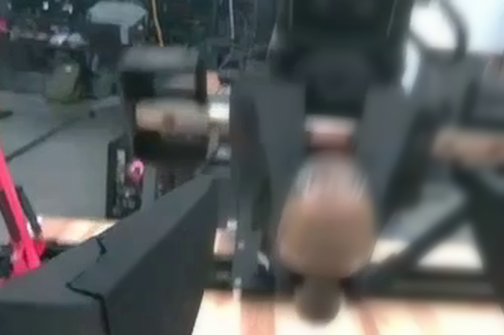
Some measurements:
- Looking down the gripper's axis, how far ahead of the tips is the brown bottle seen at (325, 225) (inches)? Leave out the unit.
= 0.6
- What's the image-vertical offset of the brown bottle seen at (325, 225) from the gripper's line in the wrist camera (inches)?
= down: 0.7
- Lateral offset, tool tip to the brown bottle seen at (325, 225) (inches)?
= left: 0.2
